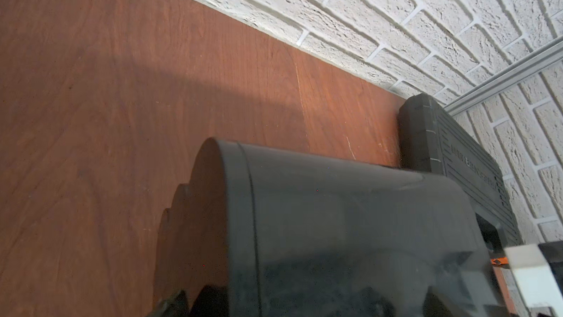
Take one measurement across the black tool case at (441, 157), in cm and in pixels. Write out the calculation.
True size: about 40.4 cm
Endpoints: (398, 114), (521, 237)
Size in pixels = sqrt((521 - 398)^2 + (237 - 114)^2) = 174 px
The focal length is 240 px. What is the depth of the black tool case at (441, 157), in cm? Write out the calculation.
Distance from the camera = focal length * true size / size in pixels = 240 * 40.4 / 174 = 55.7 cm
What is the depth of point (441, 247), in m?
0.137
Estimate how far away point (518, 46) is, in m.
0.578
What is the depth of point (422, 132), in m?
0.477
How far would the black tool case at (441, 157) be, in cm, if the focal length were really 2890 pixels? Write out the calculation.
Distance from the camera = focal length * true size / size in pixels = 2890 * 40.4 / 174 = 671.0 cm
